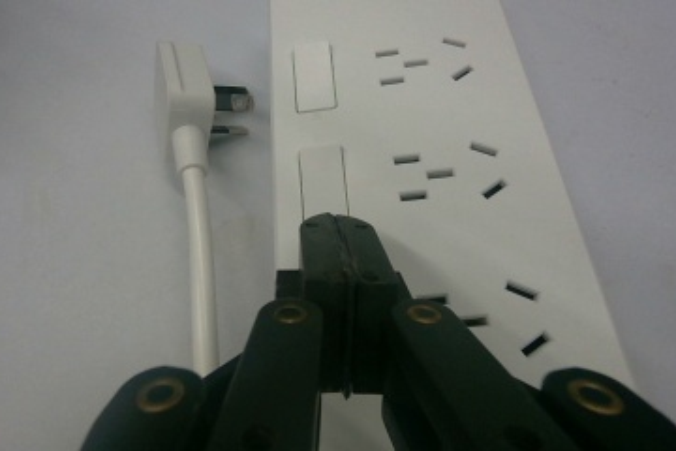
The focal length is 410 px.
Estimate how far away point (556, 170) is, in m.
0.118
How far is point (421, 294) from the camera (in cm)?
11.0
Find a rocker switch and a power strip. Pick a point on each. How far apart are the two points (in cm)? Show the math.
Rocker switch: pixel (323, 179), depth: about 12.7 cm
Power strip: pixel (427, 113), depth: about 13.1 cm
Gap across the image: about 4.0 cm
Depth gap = 13.1 - 12.7 = 0.4 cm
Straight-line distance = sqrt(gap across the image^2 + depth gap^2) = sqrt(4.0^2 + 0.4^2) = 4.0 cm
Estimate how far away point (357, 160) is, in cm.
12.8
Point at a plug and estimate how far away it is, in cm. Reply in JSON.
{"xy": [181, 79], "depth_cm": 13.7}
